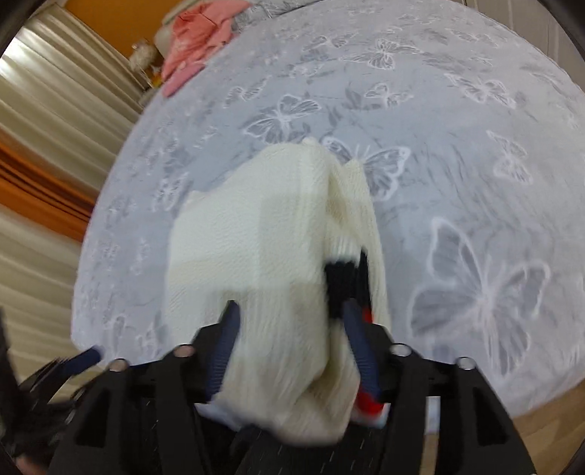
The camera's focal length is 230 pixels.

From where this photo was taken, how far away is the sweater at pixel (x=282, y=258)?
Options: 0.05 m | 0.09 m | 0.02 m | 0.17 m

0.17 m

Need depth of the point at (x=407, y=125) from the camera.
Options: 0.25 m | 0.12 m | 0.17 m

0.25 m

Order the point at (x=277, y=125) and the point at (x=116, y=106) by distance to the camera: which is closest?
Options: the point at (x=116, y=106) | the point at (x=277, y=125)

the point at (x=277, y=125)

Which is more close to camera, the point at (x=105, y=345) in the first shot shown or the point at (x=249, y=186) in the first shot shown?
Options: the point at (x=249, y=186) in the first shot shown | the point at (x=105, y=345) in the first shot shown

the point at (x=249, y=186) in the first shot shown

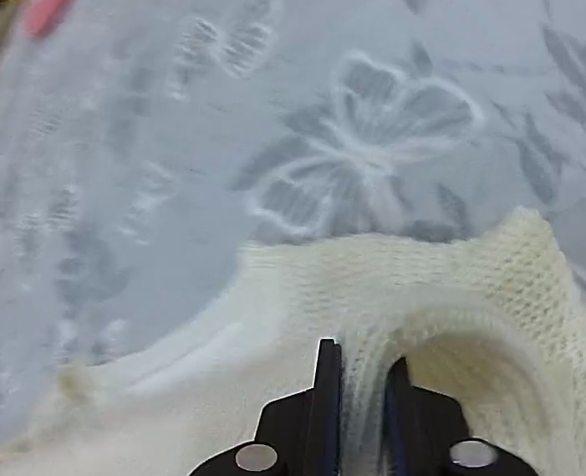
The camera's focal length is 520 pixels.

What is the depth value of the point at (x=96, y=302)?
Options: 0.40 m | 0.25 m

0.40 m

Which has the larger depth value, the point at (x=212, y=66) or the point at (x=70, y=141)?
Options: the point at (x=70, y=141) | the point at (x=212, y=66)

the point at (x=70, y=141)

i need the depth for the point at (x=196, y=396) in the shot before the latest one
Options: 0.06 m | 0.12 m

0.06 m

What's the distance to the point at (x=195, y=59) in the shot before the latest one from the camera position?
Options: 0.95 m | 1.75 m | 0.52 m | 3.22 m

0.95 m

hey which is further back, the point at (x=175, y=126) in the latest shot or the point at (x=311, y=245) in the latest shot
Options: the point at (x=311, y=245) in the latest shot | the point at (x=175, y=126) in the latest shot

the point at (x=175, y=126) in the latest shot

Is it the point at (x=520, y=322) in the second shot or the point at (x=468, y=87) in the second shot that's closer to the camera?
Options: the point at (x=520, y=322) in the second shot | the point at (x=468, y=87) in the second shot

the point at (x=520, y=322) in the second shot

